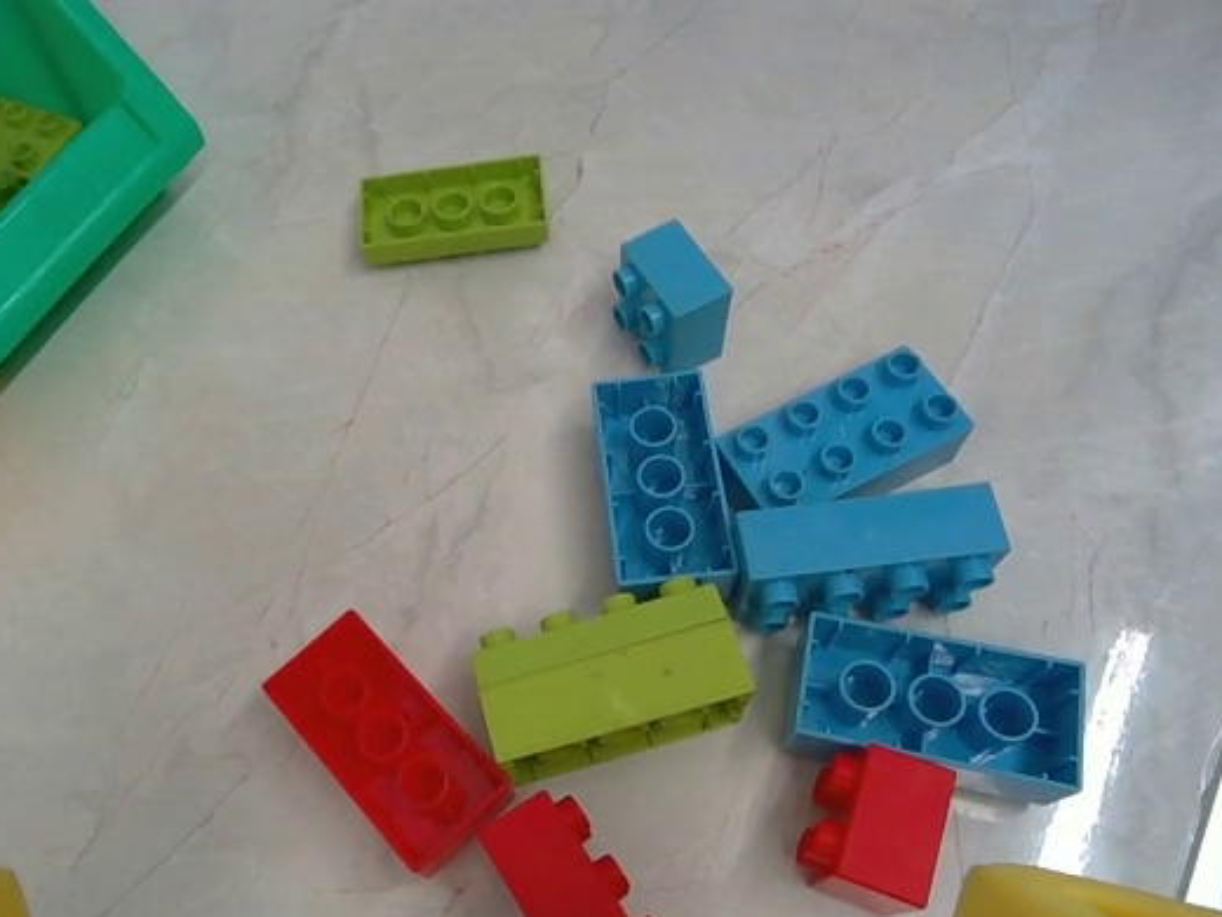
Operator: To get the blue brick at (x=670, y=288) over to the red lego at (x=419, y=777), would it have to go right or left in the image?
Robot: Left.
Operator: To reach the red lego at (x=419, y=777), which way would the blue lego at (x=666, y=499) need to slide across the image, right or left?
Robot: Left.
Operator: From the blue lego at (x=666, y=499), which vertical direction in the image leads to the red lego at (x=419, y=777)? Say up or down.
Robot: Down.
Operator: Which way in the image, up or down, should the robot move the blue brick at (x=670, y=288) to put it at the blue lego at (x=666, y=499)?
Robot: Down.
Operator: Quick one: the red lego at (x=419, y=777) wider than 3 in?
Robot: No.
